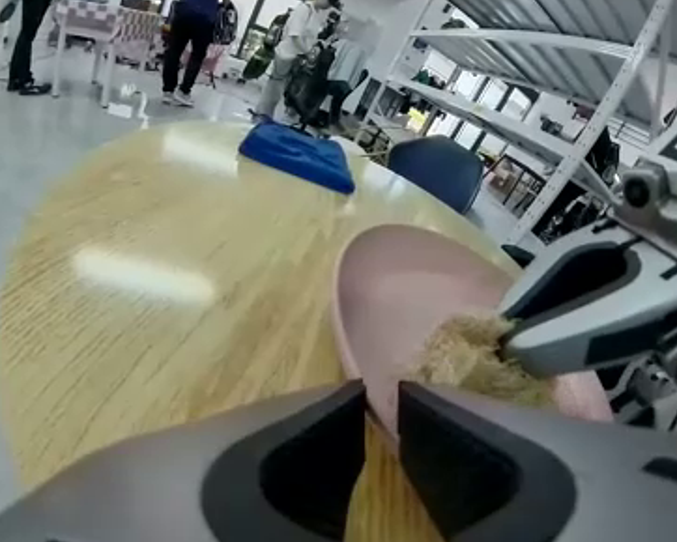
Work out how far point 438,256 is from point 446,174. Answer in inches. About 38.6 in, straight-line.
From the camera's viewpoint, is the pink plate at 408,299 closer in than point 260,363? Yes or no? No
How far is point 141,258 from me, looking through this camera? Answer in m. Close to 0.151 m.
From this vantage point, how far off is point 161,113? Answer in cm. 216.7 cm from the camera.
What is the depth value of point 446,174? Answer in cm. I'd say 105.5 cm.
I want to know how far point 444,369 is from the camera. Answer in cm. I'd say 11.9 cm.
